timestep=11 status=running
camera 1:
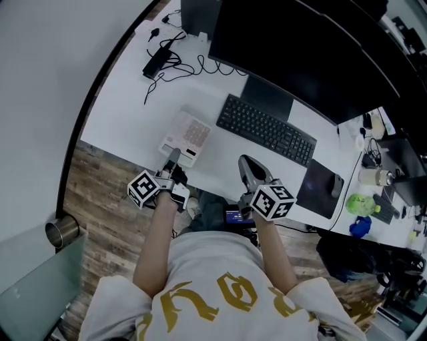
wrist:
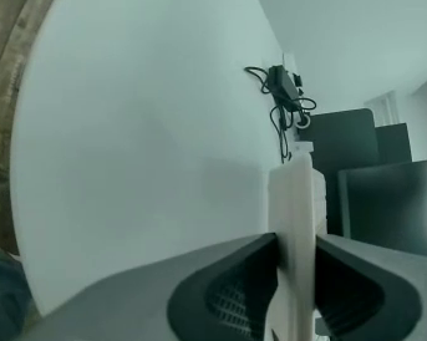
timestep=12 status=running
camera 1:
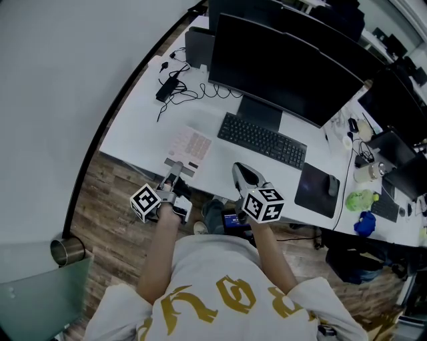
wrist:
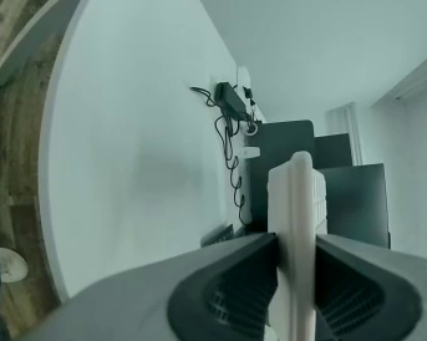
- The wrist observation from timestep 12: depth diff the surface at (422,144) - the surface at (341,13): 949 millimeters
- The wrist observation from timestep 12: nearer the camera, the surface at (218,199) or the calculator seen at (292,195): the calculator seen at (292,195)
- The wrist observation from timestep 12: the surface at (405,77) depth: 1343 millimeters
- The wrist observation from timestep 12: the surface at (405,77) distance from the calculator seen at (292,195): 2866 millimeters
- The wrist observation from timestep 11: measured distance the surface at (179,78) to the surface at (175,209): 95 millimeters
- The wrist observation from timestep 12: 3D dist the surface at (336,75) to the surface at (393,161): 1868 millimeters
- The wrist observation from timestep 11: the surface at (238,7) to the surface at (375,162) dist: 479 millimeters
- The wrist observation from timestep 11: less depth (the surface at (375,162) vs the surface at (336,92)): the surface at (375,162)
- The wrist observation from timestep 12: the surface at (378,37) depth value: 807 millimeters
